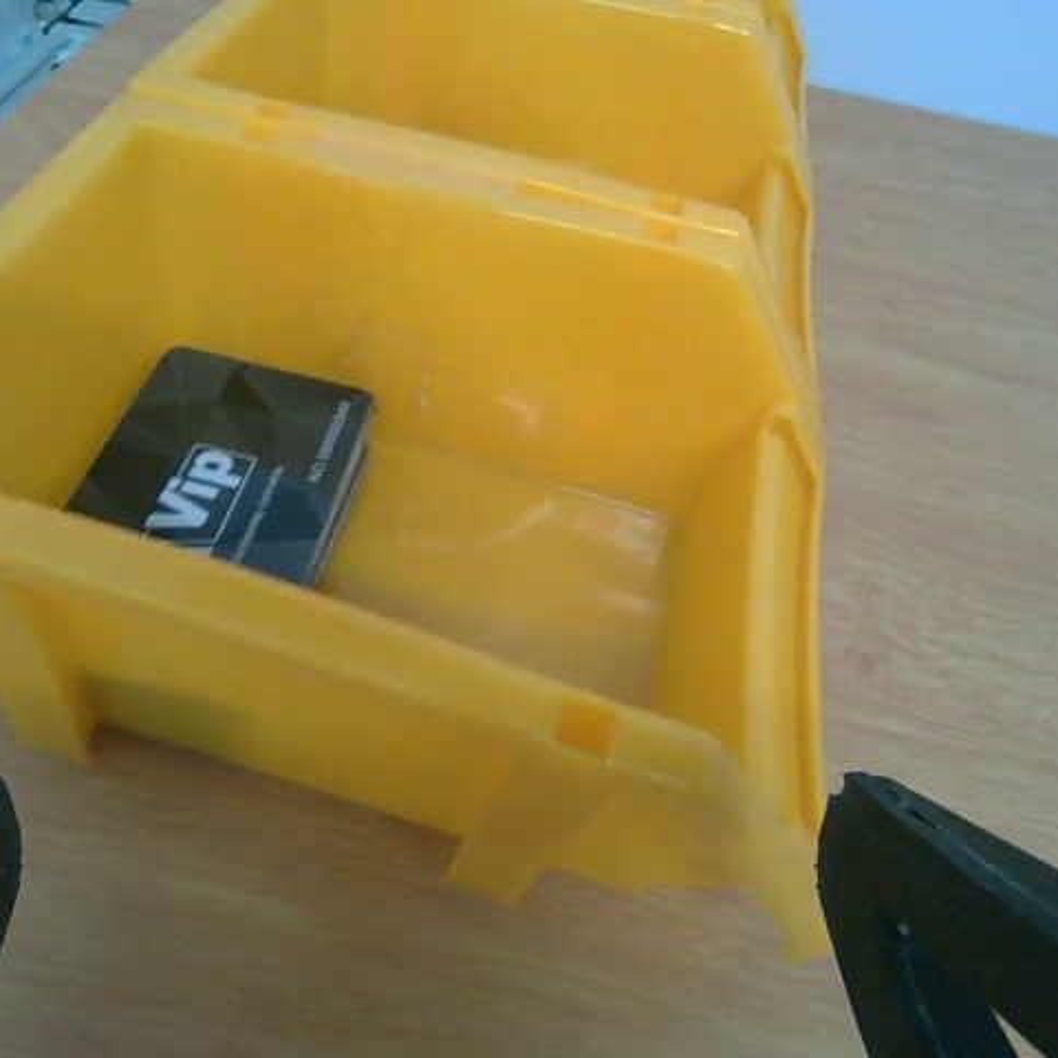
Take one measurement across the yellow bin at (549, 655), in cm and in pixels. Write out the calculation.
True size: about 13.0 cm
Opposite edges: (268, 773), (421, 168)
Size in the image = sqrt((421 - 268)^2 + (773 - 168)^2) = 624 px
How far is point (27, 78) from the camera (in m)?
0.391
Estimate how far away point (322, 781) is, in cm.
17.3
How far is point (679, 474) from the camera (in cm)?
21.8
